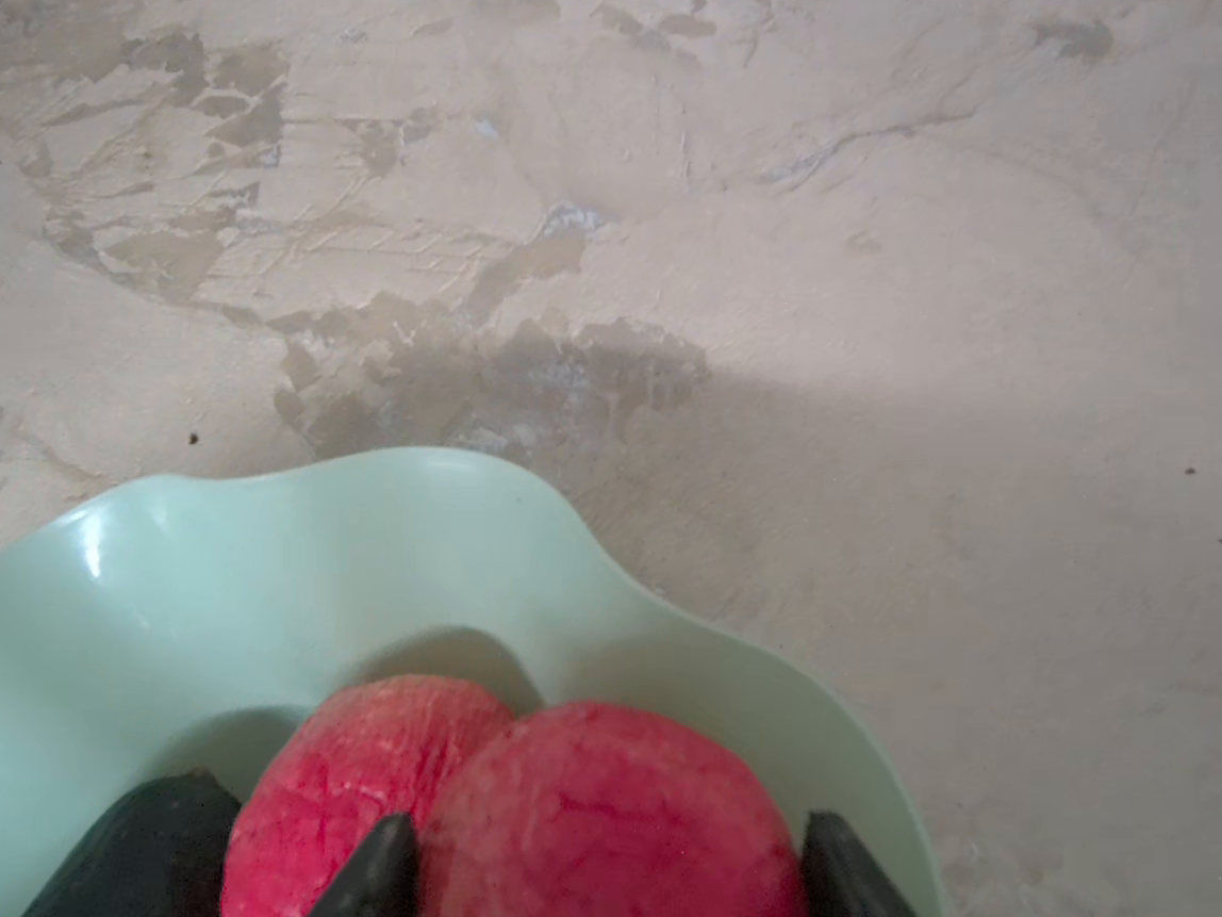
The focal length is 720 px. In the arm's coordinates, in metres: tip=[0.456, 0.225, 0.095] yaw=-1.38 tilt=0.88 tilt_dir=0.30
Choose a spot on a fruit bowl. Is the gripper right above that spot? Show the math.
Fruit bowl: at (143, 644)
Going straight down, the gripper lands at: (602, 868)
Error right in the picture ≈ -0.101 m
Error up in the picture ≈ 0.035 m
Picture right, in the arm's axes = (cos(yaw), sin(yaw)) = (cos(-1.38), sin(-1.38)) = (0.190, -0.982)
Picture up, in the arm's axes = (-sin(yaw), cos(yaw)) = (0.982, 0.190)
Move = error right × picture right + error up × picture up = -0.101 × (0.190, -0.982) + 0.035 × (0.982, 0.190) = (0.015, 0.106) m
Goal = tip + move = (0.456, 0.225) + (0.015, 0.106) = (0.471, 0.331) m
Length of the move = √(0.015² + 0.106²) = 0.107 m
Lined up (within 0.02 m)? 0.107 ≥ 0.02, so no
